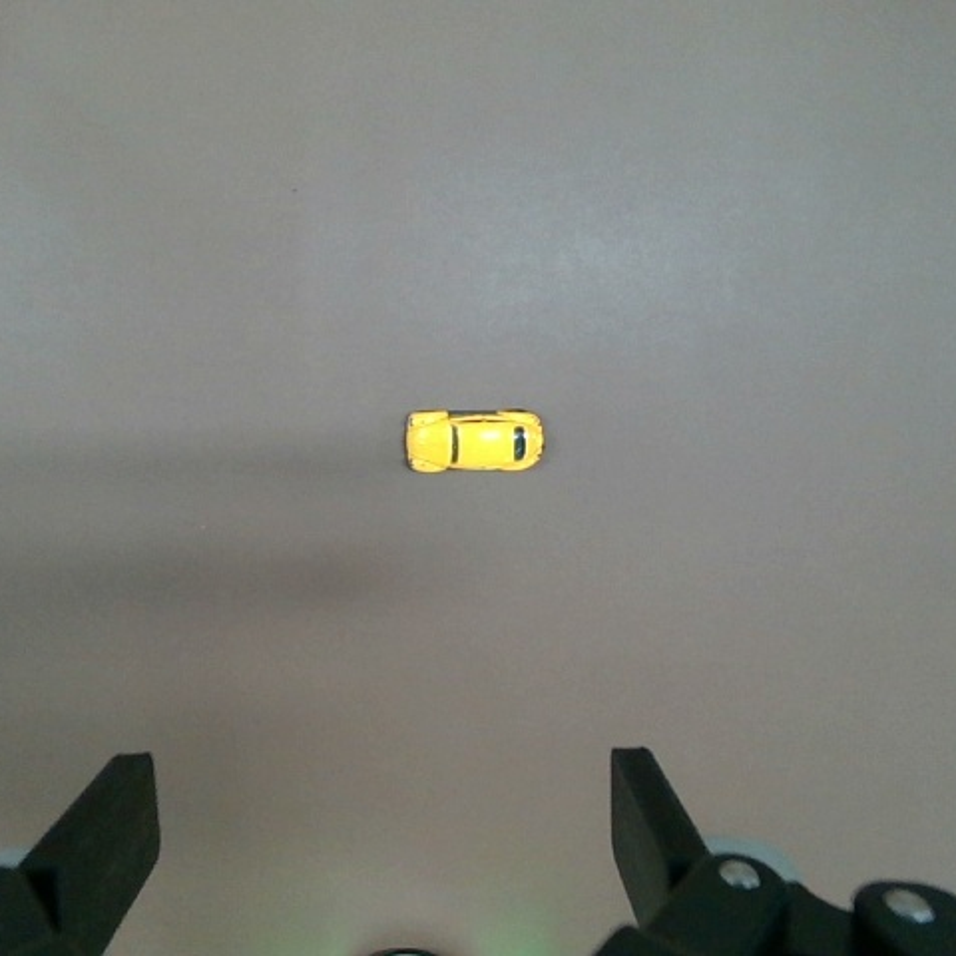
> How far must the end effector move forward until its tips are level with the car located at column 473, row 441 in centimetres? Round it. Not visible? Then just say not visible.
42
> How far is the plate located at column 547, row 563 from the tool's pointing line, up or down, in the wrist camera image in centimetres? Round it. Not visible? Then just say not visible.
not visible
